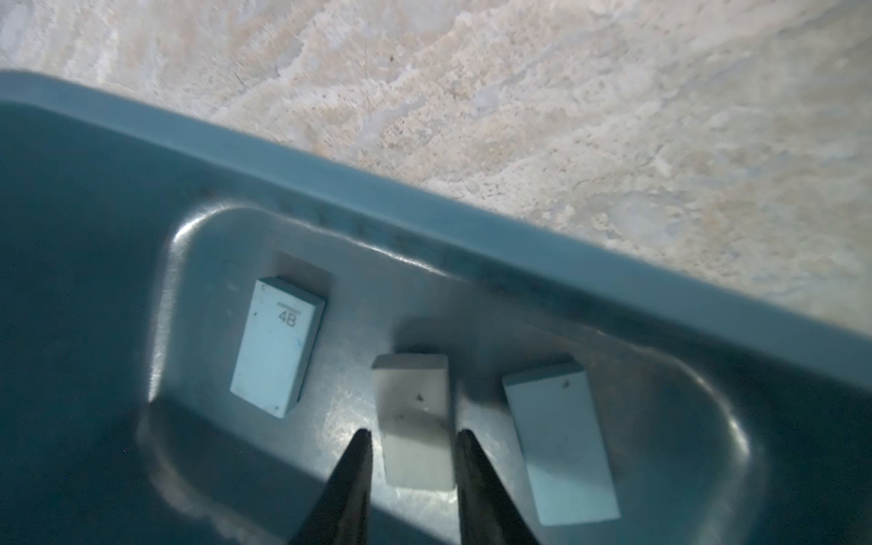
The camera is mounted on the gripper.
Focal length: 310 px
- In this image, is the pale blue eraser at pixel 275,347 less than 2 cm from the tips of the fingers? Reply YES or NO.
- NO
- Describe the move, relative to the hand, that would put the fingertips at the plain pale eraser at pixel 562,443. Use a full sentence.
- Reaching the plain pale eraser at pixel 562,443 means the fingers travel 4.4 cm to the right, 0.2 cm up and 0.0 cm forward.
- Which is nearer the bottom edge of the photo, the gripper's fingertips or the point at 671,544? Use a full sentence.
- The point at 671,544 is nearer the bottom of the photo than the gripper's fingertips.
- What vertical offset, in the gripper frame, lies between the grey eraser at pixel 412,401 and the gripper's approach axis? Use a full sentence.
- The TCP, moving up or down in the tool frame to center on the grey eraser at pixel 412,401, needs to go 0.6 cm up.
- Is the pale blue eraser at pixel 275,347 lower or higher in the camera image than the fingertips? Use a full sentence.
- The pale blue eraser at pixel 275,347 is higher in the camera image.
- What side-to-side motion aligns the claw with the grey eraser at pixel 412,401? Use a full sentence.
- The side-to-side move that centers the gripper on the grey eraser at pixel 412,401 is 0.2 cm to the left.
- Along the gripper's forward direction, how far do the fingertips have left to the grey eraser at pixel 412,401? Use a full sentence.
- In the gripper's forward direction, the gap from the tips to the grey eraser at pixel 412,401 measures 1.1 cm.
